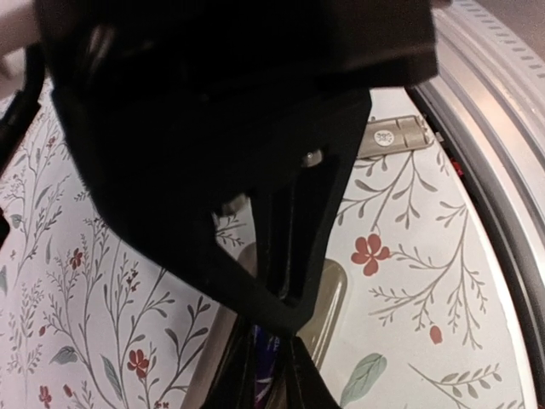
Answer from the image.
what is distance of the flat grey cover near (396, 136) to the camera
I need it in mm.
150

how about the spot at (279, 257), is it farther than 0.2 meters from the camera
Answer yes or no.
no

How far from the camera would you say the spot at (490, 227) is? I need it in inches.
5.2

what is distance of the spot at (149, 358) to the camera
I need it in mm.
127

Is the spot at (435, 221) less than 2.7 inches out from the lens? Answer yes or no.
no

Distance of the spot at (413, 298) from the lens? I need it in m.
0.114

